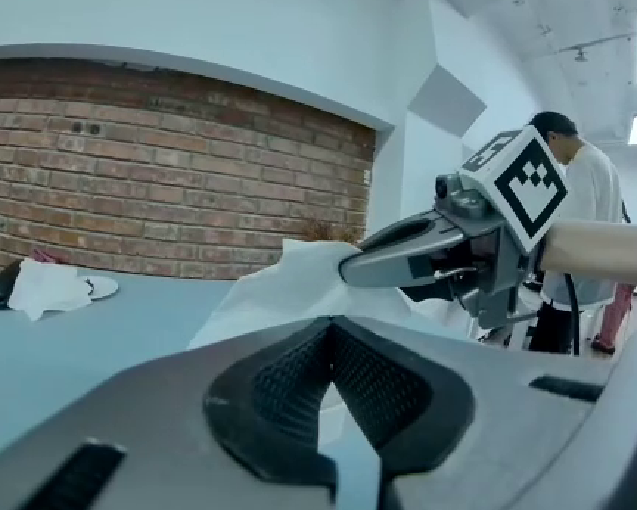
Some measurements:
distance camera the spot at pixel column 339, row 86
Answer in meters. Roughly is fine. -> 0.65 m.
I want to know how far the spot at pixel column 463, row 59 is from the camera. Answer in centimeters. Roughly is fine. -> 62 cm.
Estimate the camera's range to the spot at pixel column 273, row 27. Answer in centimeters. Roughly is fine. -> 50 cm.
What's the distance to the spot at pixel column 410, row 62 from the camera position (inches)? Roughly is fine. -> 26 in.
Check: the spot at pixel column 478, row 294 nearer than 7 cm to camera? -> No.
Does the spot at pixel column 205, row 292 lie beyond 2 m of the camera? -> No.
